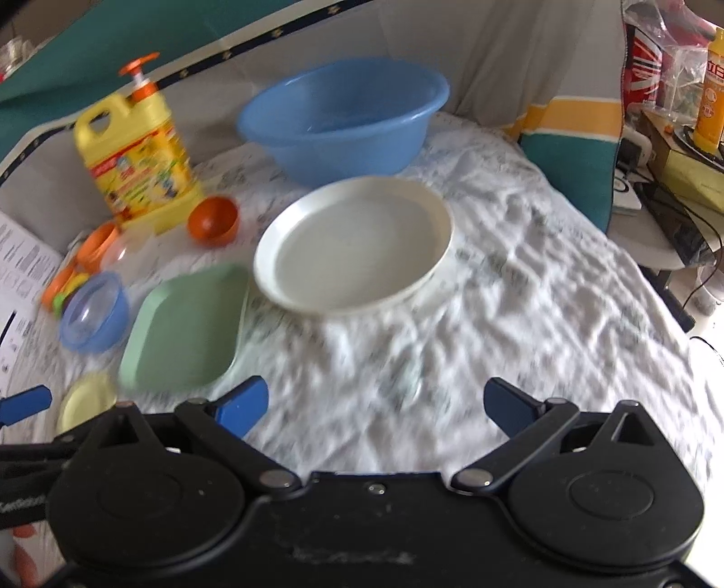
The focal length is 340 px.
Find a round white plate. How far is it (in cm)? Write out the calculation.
Location: (353, 244)
Endpoints: (253, 270), (453, 222)
Size in pixels = √((453 - 253)² + (270 - 222)²) = 206 px
Real size ≈ 18.8 cm
Depth = focal length × real size / size in pixels = 340 × 18.8 / 206 = 31.0 cm
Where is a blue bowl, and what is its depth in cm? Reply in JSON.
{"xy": [93, 312], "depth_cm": 31.2}
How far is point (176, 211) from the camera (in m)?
0.41
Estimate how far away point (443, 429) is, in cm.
19.4
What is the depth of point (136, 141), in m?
0.32
